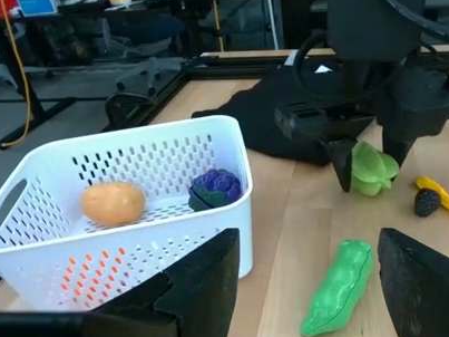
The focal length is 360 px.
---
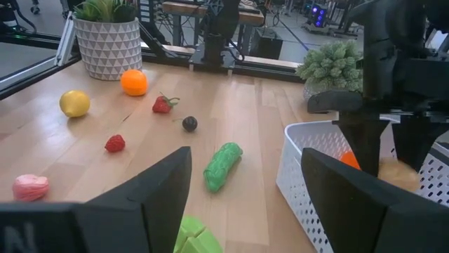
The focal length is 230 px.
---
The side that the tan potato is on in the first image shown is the left.
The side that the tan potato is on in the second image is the right.
